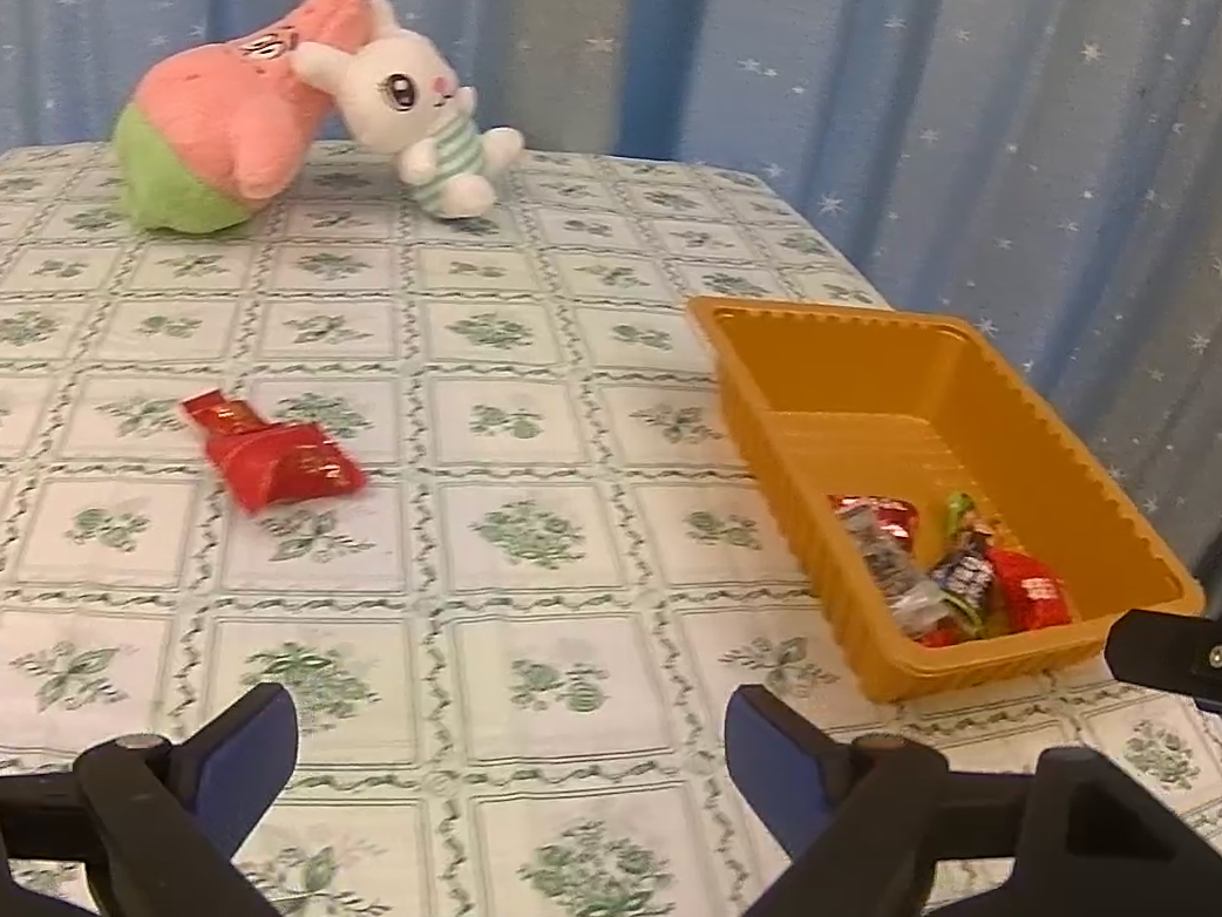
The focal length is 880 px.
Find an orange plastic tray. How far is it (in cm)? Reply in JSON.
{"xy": [1054, 447], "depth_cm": 43.5}
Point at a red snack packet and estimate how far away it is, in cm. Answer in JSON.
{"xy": [270, 450], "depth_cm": 38.4}
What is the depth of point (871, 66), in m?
0.84
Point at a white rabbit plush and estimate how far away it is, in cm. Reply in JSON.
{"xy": [426, 108], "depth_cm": 60.3}
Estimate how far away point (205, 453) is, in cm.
39.6
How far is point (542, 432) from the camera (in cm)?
47.2
